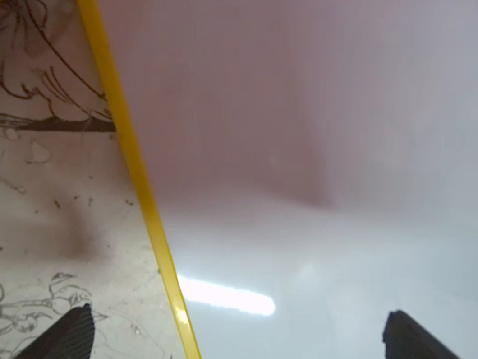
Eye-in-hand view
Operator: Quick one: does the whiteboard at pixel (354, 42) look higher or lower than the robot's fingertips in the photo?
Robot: higher
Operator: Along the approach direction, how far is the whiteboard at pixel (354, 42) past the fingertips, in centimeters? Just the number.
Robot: 5.9
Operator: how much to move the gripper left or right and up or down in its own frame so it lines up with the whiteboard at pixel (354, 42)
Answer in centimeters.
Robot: right by 4.4, up by 7.1
